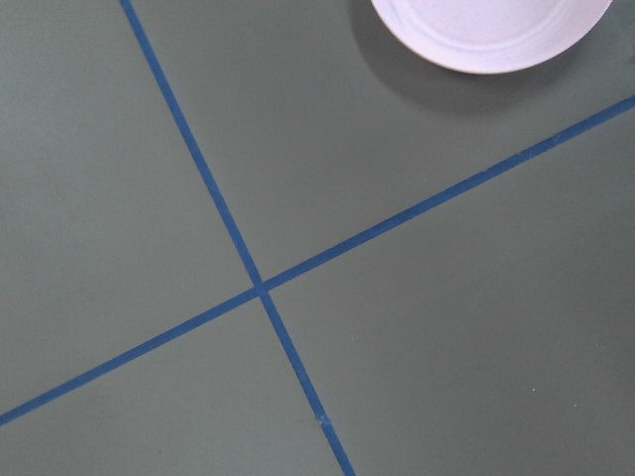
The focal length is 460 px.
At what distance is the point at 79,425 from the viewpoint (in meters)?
0.455

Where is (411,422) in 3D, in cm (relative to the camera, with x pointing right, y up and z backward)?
(8.6, -16.9, -42.7)

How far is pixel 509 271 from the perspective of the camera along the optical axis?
42.1 cm

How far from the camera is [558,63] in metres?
0.421

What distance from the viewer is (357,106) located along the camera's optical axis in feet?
1.434

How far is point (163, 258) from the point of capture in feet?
1.478

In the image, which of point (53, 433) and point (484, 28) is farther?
point (53, 433)

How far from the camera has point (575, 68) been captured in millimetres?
419

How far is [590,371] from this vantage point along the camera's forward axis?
0.414 meters

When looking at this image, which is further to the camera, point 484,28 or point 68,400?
point 68,400

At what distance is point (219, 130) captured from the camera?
449mm

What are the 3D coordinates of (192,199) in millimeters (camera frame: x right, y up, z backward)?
(-122, 40, -449)

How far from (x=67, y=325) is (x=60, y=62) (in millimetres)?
266

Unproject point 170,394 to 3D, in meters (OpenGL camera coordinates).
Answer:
(-0.143, -0.149, -0.447)

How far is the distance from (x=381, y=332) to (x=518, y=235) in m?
0.154

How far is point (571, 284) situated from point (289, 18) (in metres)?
0.362

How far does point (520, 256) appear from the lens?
421 mm

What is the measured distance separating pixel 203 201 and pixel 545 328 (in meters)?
0.339

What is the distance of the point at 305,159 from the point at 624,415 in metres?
0.372

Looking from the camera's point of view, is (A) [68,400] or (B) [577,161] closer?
(B) [577,161]

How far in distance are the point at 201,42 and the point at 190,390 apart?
0.340 metres
